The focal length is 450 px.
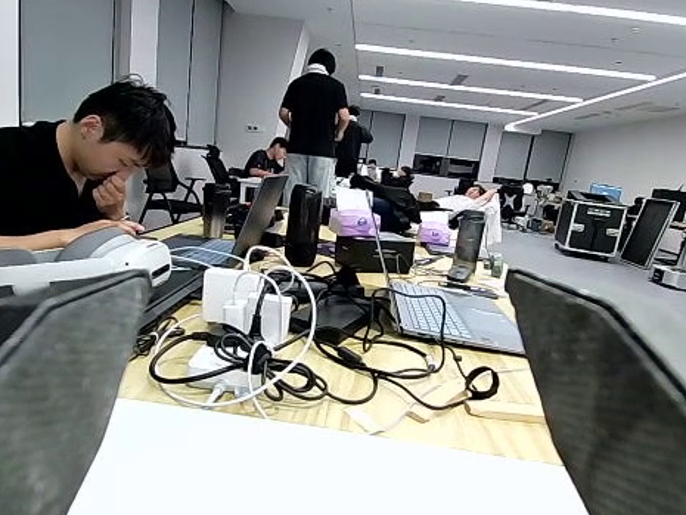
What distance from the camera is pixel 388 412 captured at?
1.731ft

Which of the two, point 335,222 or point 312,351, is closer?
point 312,351

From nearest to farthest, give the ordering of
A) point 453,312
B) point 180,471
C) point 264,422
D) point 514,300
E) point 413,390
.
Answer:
point 514,300 → point 180,471 → point 264,422 → point 413,390 → point 453,312

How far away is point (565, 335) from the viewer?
3.08 inches

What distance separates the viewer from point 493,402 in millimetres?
571

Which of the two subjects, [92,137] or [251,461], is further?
[92,137]

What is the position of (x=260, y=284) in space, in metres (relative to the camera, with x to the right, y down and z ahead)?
(-0.117, 0.037, 0.626)

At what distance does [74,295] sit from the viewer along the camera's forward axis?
2.78 inches

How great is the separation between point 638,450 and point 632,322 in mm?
17

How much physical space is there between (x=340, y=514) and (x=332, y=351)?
12.40 inches

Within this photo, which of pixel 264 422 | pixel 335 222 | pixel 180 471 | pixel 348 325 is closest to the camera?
pixel 180 471

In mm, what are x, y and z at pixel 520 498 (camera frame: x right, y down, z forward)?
(156, 212, 404)

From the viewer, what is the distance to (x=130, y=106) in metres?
0.993

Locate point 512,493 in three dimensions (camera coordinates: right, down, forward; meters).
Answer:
(0.151, 0.211, 0.409)

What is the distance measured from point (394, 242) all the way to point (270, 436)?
839mm

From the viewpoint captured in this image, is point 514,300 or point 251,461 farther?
point 251,461

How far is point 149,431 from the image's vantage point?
42.0 cm

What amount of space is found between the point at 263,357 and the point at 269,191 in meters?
0.622

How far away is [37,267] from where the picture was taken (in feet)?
1.977

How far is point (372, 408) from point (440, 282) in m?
0.703

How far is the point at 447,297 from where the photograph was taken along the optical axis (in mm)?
1013

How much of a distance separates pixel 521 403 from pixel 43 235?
2.985ft

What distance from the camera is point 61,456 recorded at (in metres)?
0.067
